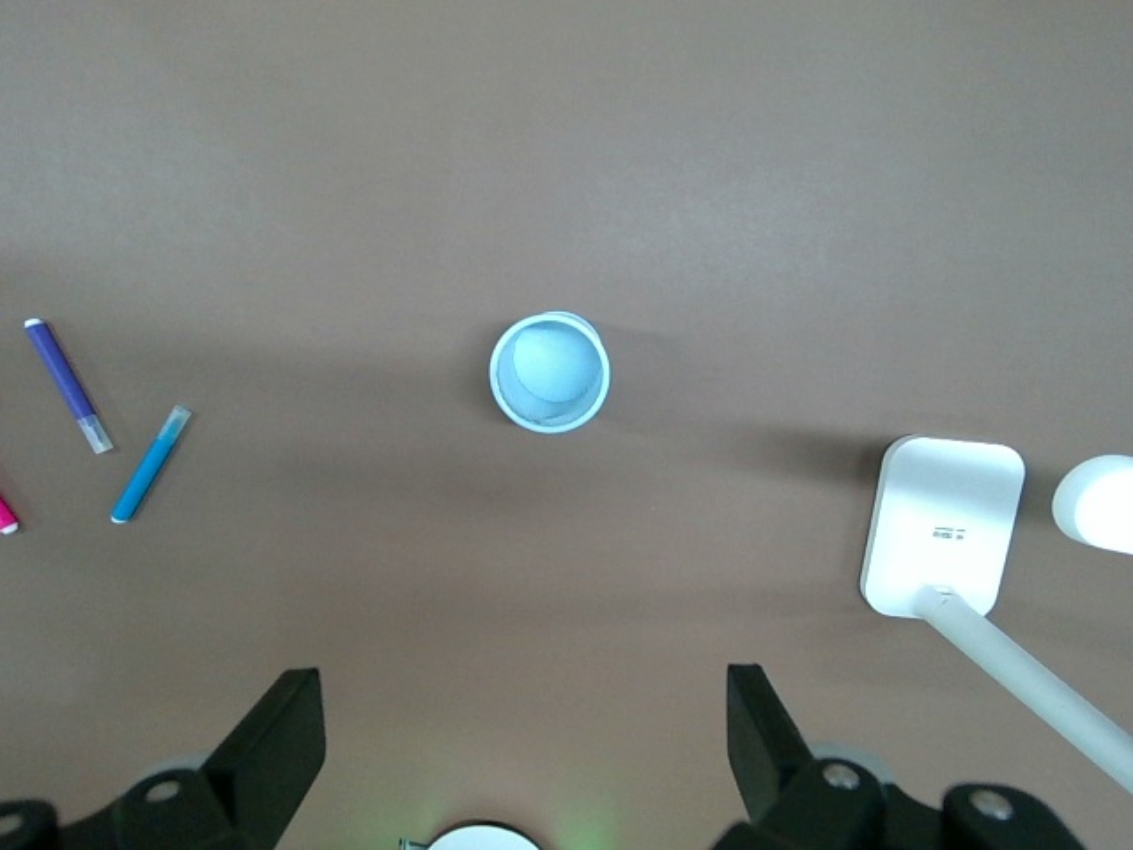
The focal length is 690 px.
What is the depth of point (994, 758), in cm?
66.2
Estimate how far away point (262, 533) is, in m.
0.654
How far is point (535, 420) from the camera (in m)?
0.536
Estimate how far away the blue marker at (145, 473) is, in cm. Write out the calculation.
Actual span ≈ 13.0 cm
Opposite edges: (117, 522), (185, 408)
Apparent span = sqrt((185 - 117)^2 + (522 - 408)^2) = 133 px
Depth = focal length * actual span / apparent span = 690 * 13.0 / 133 = 67.4 cm
